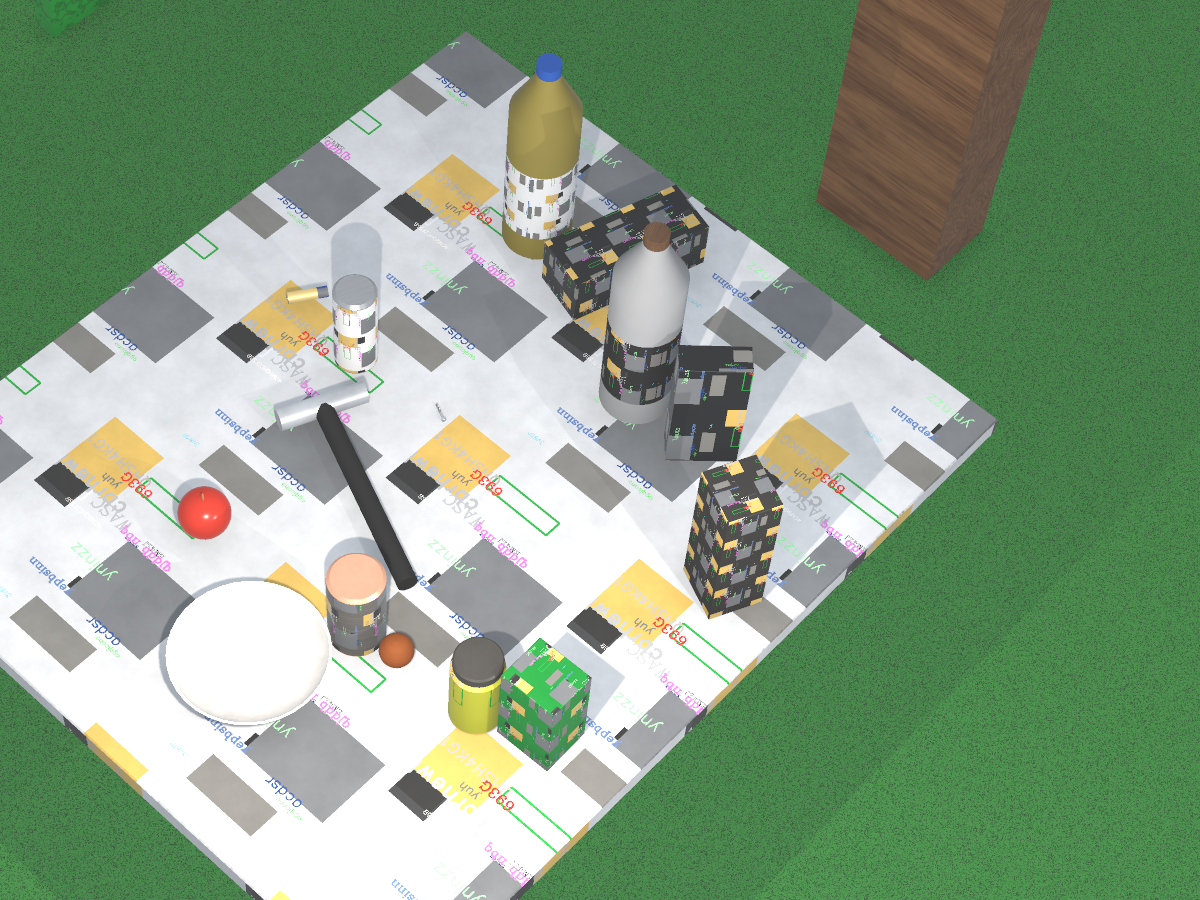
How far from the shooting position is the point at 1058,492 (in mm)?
4203

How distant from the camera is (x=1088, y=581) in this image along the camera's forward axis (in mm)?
4112

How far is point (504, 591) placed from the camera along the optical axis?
9.693ft

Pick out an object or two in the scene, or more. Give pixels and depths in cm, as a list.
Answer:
- jar (475, 685): 275.6 cm

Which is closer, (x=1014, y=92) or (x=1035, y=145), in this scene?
(x=1014, y=92)

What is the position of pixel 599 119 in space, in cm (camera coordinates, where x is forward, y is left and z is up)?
(458.2, 0.1, 58.5)

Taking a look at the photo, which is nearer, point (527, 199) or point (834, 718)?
point (527, 199)

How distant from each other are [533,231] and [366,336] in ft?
0.88

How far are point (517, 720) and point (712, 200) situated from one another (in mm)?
1871

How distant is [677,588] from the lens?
9.752 ft

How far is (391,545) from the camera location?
9.674 ft

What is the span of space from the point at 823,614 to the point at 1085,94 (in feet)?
4.04

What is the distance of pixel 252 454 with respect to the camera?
3035 millimetres

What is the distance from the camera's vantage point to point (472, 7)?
471.1 cm

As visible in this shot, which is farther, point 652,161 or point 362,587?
point 652,161

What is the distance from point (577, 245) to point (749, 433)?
0.31 metres

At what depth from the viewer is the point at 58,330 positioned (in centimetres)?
424.7

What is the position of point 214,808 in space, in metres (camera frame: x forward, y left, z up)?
(2.779, 0.414, -0.385)
